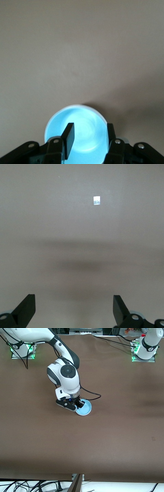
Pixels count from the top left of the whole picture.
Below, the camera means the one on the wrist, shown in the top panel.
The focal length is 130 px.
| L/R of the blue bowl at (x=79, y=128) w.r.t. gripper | Left. |
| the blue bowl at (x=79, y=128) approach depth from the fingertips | 110 millimetres. |
